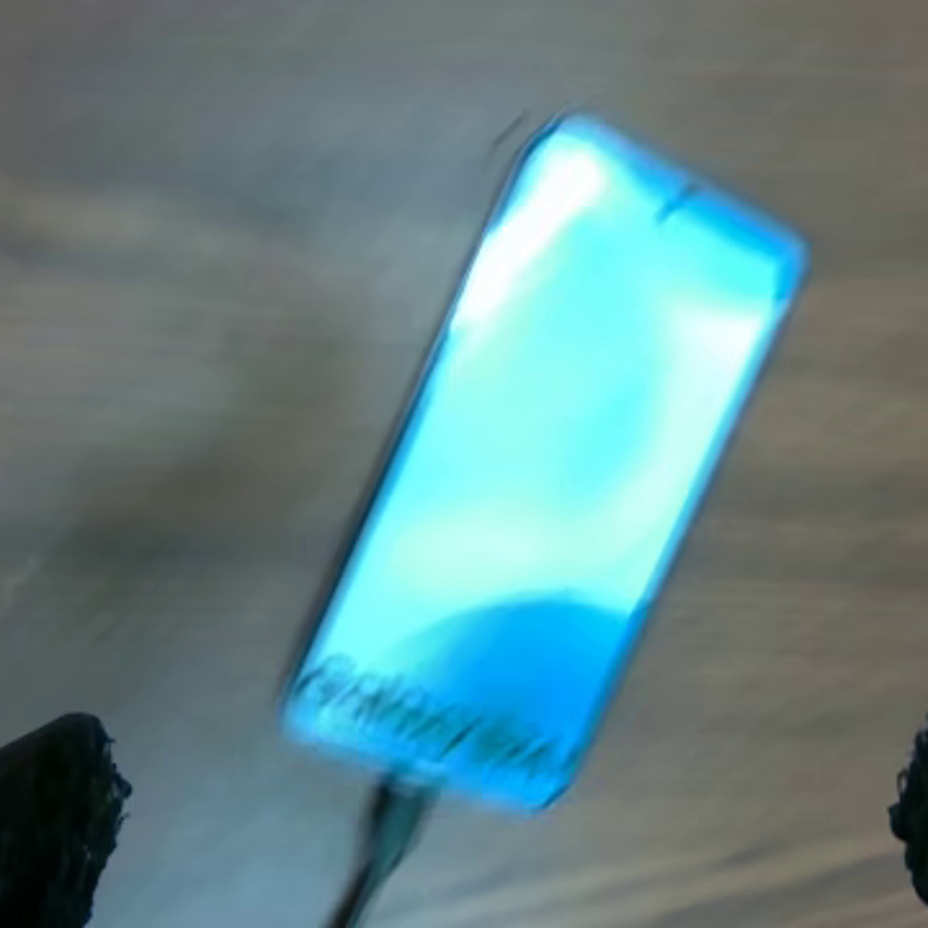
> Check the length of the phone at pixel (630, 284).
Approx. 6.5 inches.
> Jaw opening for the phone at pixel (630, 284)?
Approx. 3.0 inches.
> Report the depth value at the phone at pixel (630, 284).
Approx. 7.9 inches.
